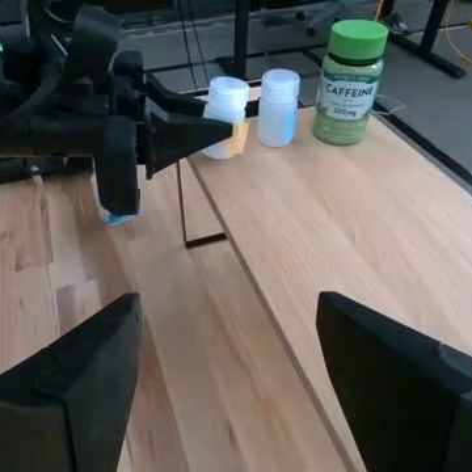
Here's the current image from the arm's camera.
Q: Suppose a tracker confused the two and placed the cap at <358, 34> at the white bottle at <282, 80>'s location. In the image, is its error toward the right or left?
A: left
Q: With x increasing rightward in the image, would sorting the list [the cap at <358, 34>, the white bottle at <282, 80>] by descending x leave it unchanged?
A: yes
